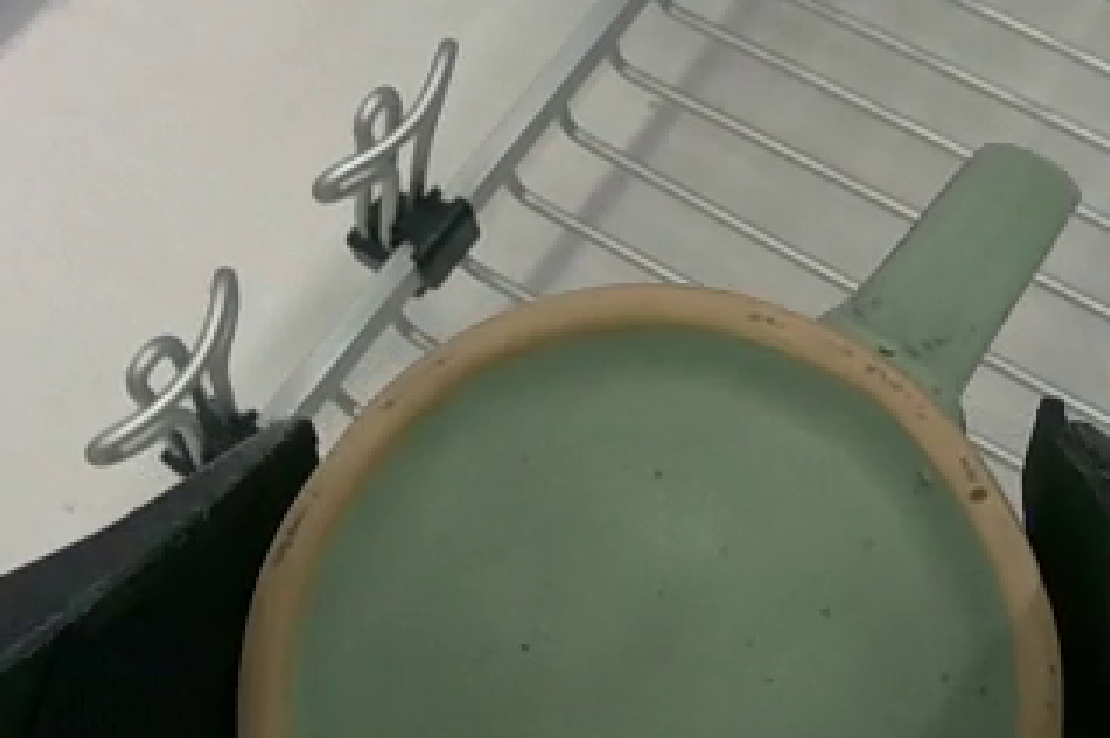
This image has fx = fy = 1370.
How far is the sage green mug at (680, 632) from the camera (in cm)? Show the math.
True size ≈ 6.9 cm
Opposite edges: (251, 621), (1056, 642)
Apparent size = √((1056 - 251)² + (642 - 621)²) = 805 px
Depth = focal length × true size / apparent size = 1370 × 6.9 / 805 = 11.7 cm
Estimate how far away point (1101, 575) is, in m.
0.120
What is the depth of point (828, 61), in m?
0.436
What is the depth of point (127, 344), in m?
0.389
